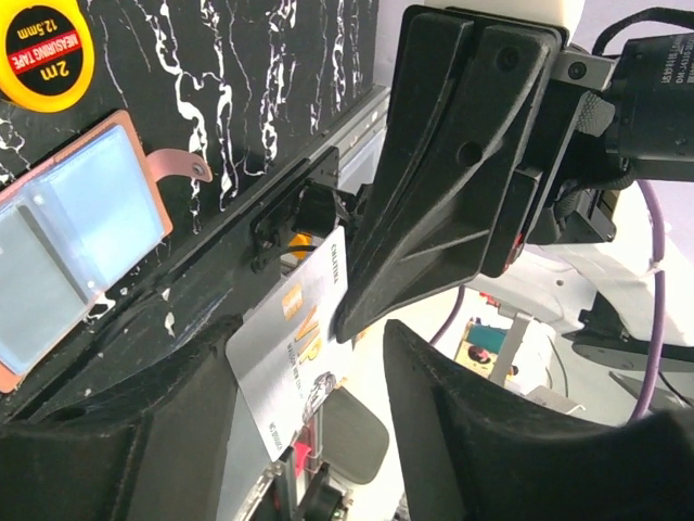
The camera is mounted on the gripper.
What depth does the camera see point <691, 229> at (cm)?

Depth: 64.4 cm.

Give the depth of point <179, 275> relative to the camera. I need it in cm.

Somewhere near 40.2 cm.

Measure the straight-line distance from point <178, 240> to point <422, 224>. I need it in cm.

They're about 27.2 cm apart.

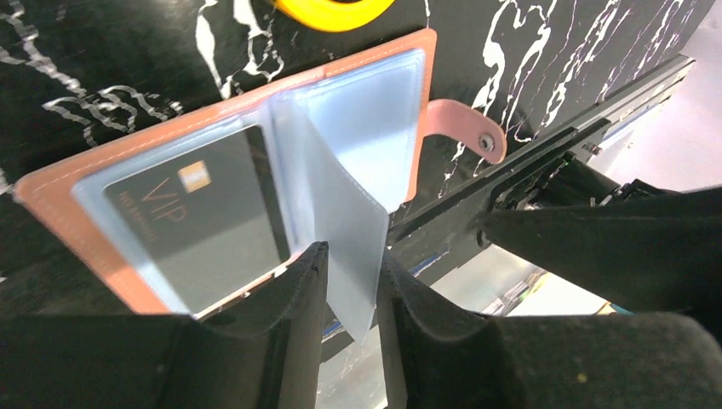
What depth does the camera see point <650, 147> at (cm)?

Depth: 56.8 cm.

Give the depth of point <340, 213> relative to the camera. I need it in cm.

Somewhere near 13.2 cm.

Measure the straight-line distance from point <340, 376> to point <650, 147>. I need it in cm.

They're about 57.6 cm apart.

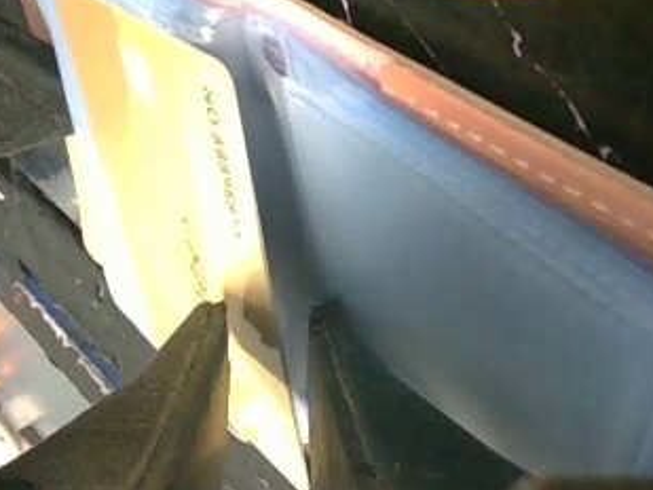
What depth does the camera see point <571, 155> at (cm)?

Depth: 8.8 cm.

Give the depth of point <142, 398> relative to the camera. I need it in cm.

Somewhere near 9.9 cm.

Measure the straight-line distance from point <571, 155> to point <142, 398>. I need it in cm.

They're about 5.1 cm apart.

